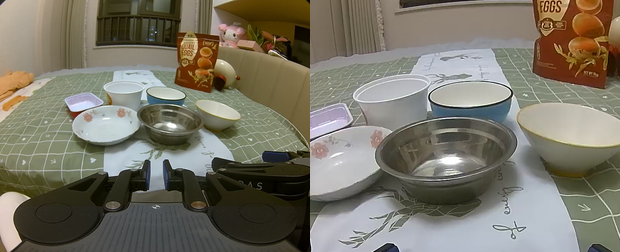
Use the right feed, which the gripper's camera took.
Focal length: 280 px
In the actual world, the red quail-egg bag seen at (573,23) is how far from the steel bowl seen at (446,157)?
approx. 559mm
Can you tell how far the point at (323,238) is from the camera?
approx. 280mm
At what distance from the camera does the small purple tray seen at (324,122) appear?
approx. 609mm
Judging from the image, how far is the small purple tray seen at (324,122) from the floral white plate seen at (333,161)?
approx. 211mm
What's the depth of the floral white plate seen at (333,161) in this frame?
approx. 441mm
What's the depth to the steel bowl seen at (446,157)?
approx. 397mm
Which of these is closer to the viewer: the point at (352,29) or the red quail-egg bag seen at (573,23)?
the red quail-egg bag seen at (573,23)
